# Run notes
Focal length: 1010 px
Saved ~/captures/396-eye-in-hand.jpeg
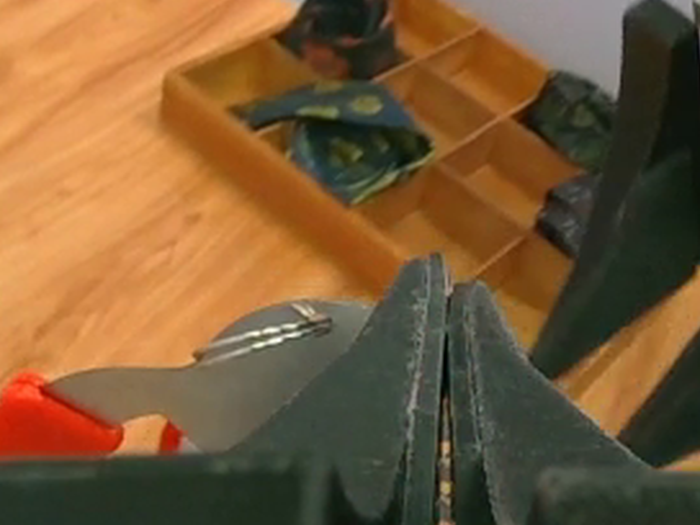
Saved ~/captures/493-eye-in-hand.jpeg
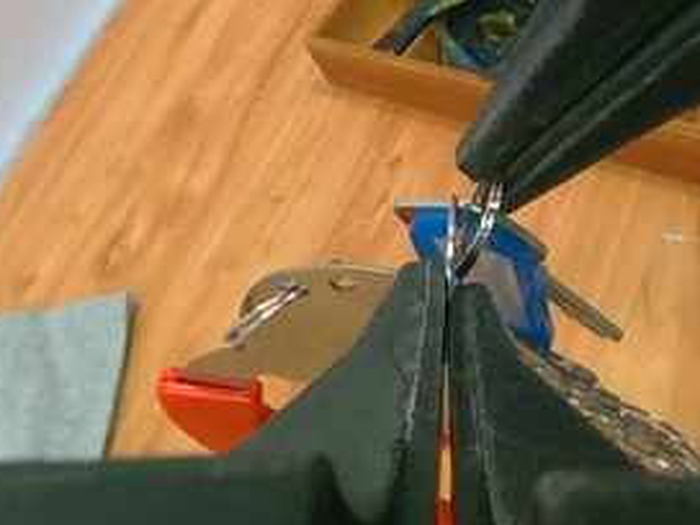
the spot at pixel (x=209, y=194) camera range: 70 cm
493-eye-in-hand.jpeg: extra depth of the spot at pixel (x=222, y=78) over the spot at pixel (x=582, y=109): 63 cm
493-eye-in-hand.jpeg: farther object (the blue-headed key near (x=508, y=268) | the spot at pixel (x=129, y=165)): the spot at pixel (x=129, y=165)
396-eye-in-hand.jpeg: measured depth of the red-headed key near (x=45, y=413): 17 cm
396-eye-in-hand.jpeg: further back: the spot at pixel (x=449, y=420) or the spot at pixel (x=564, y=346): the spot at pixel (x=564, y=346)
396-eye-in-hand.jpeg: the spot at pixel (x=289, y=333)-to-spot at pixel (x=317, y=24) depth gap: 58 cm
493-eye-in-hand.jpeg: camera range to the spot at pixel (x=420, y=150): 64 cm
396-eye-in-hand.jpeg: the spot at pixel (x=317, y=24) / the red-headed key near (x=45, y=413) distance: 60 cm
